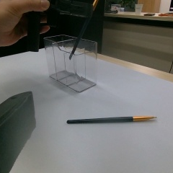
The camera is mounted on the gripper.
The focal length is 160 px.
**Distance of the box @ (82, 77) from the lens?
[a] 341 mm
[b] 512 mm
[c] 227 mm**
a

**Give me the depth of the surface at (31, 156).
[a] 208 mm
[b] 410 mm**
a

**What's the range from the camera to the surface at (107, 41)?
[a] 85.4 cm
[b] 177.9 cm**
b

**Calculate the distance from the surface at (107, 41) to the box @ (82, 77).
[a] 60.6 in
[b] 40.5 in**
a

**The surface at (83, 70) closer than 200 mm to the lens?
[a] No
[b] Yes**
a

